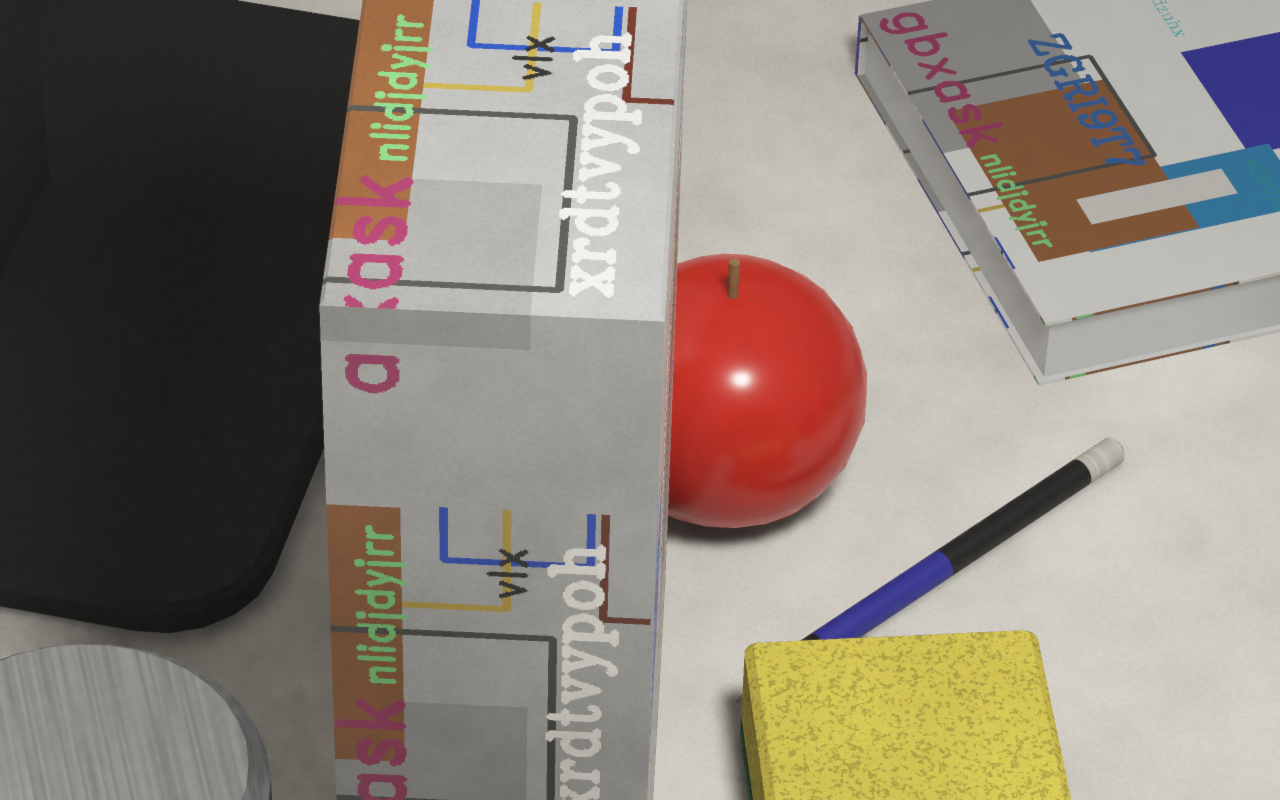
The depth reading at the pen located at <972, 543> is 1061 millimeters.
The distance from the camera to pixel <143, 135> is 1156 millimeters.
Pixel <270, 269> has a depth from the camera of 1120 millimeters.
